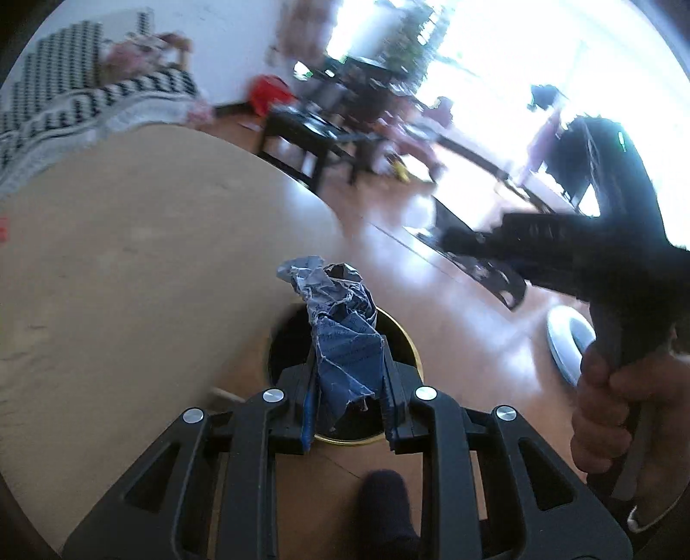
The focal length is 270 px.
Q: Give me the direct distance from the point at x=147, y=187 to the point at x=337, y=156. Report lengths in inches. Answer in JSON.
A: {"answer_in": 36.5}
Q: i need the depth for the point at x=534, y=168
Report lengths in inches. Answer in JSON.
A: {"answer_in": 69.5}
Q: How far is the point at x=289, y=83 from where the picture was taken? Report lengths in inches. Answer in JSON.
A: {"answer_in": 76.8}
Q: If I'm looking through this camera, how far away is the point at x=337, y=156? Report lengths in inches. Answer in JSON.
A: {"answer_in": 40.8}
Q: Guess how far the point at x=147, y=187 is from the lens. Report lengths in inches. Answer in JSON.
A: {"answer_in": 9.0}
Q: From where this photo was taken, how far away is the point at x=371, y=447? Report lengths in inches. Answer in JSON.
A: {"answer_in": 20.3}
